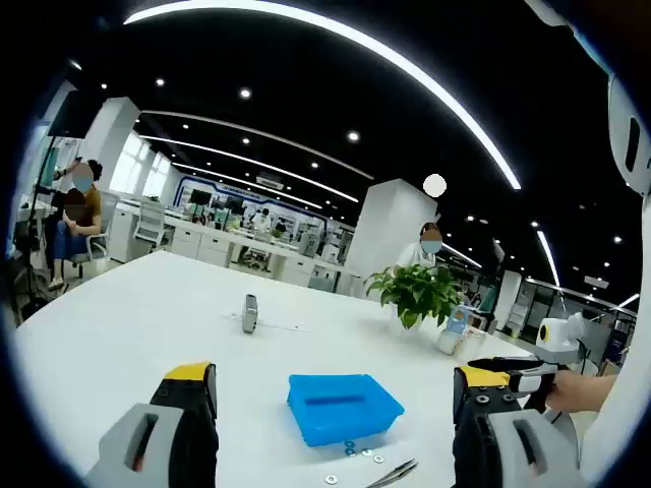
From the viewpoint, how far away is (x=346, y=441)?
242 millimetres

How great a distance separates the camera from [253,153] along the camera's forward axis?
4109 millimetres

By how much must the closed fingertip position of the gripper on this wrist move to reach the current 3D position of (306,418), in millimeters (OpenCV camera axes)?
(-46, 151, 117)

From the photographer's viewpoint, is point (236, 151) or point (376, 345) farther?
point (236, 151)

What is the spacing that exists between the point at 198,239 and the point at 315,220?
357.8 cm

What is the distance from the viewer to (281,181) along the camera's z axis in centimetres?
521.9

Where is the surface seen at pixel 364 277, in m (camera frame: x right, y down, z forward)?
(0.409, 0.214, 3.273)

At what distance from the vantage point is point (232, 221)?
5072mm

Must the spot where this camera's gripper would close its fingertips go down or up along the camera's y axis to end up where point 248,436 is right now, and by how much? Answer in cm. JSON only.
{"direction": "down", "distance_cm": 17.4}

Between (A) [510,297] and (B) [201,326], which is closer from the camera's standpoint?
(B) [201,326]

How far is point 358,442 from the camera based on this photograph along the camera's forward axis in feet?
0.80

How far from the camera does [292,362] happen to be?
43.7 cm

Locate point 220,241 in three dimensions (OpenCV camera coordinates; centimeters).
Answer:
(-144.3, -26.6, 234.0)

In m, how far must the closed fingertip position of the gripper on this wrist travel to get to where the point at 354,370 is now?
0.42

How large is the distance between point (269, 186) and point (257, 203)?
553 mm

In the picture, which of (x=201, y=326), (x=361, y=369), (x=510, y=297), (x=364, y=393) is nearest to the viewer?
(x=364, y=393)

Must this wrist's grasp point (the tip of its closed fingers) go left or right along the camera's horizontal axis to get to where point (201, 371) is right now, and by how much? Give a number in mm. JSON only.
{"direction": "left", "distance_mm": 72}

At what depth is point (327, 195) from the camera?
5354 millimetres

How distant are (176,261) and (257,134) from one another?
3554 mm

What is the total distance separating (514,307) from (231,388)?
694.8cm

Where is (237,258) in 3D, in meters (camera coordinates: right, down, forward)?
(-2.310, -0.101, 4.557)

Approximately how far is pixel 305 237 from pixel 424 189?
2.12 meters

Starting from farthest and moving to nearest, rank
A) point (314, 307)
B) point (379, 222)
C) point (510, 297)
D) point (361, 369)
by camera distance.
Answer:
point (510, 297) > point (379, 222) > point (314, 307) > point (361, 369)

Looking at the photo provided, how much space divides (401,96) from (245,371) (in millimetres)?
2461

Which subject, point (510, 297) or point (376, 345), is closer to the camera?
point (376, 345)

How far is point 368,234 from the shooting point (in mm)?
3480

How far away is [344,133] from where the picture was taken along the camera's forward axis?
2716 mm
